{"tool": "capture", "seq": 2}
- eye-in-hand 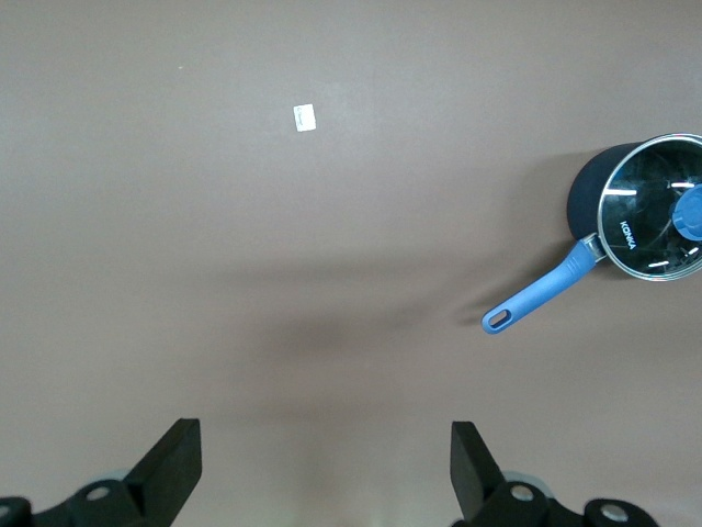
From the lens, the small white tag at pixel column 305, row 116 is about 532 mm away.
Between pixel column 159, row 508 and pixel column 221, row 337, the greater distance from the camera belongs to pixel column 221, row 337.
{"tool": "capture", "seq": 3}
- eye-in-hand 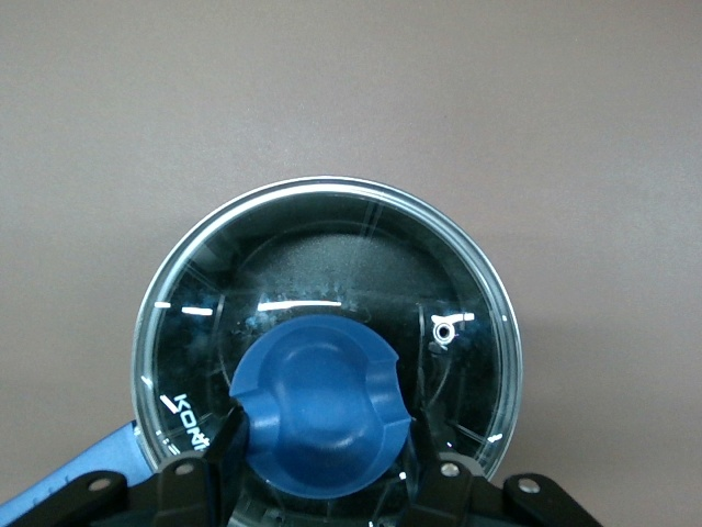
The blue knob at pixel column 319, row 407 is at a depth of 143 mm.
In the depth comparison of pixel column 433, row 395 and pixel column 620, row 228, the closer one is pixel column 433, row 395.
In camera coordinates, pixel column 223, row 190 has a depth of 265 mm.
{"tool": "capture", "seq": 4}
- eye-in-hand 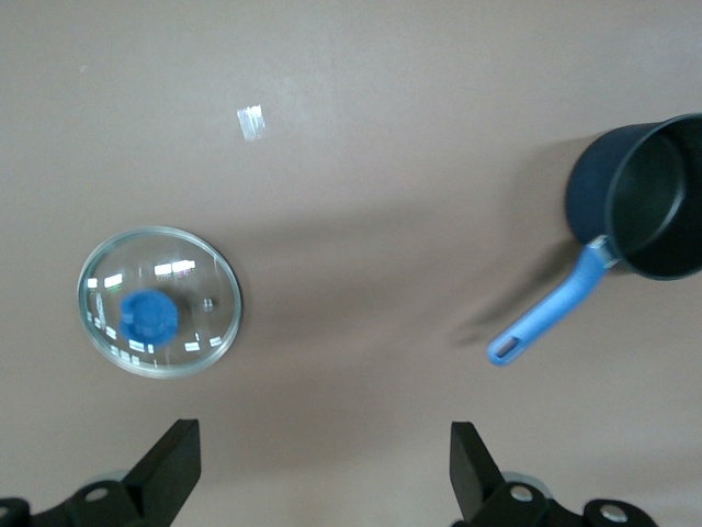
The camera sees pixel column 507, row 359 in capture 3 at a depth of 191 mm.
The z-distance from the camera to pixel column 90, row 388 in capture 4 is 481 mm.
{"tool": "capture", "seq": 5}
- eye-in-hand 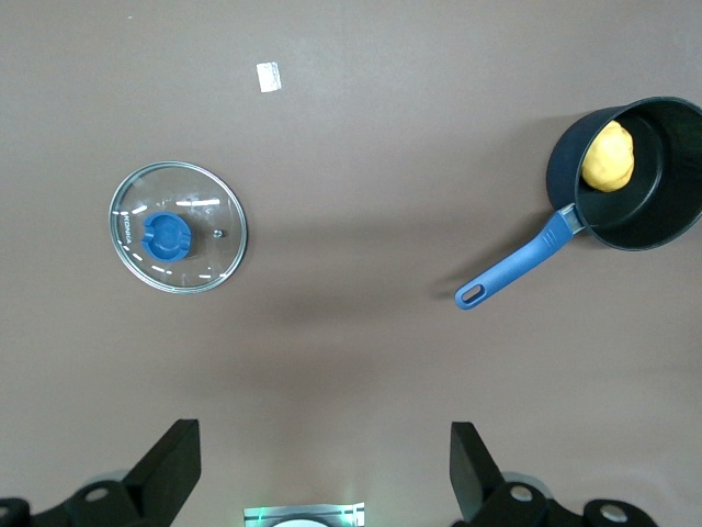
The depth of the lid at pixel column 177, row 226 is 496 mm.
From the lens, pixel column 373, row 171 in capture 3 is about 266 mm away.
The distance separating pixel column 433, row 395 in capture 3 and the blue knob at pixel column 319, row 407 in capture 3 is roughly 70 mm.
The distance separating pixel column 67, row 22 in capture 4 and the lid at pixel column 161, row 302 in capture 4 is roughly 271 mm.
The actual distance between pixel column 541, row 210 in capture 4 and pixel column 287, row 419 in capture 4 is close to 395 mm.
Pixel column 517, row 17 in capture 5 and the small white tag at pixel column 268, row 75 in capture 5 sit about 295 mm from each other.
